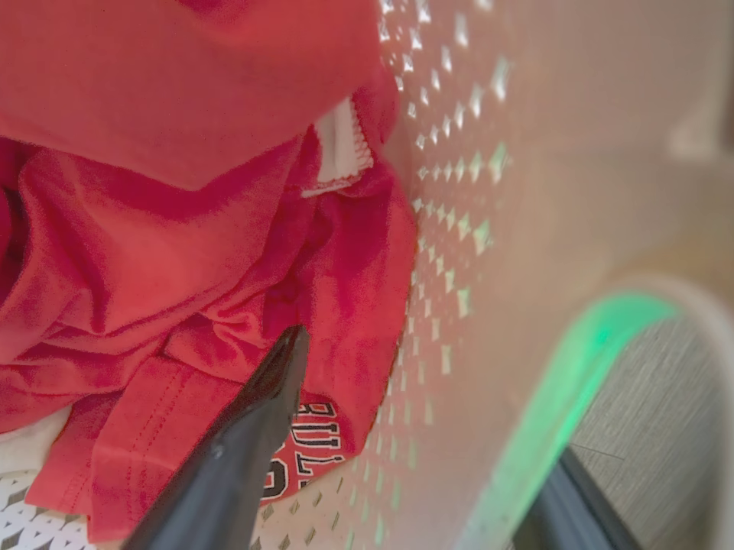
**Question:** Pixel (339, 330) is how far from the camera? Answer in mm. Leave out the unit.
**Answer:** 137

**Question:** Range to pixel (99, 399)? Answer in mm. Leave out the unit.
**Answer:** 142

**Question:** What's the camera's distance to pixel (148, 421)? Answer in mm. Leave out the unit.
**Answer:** 128

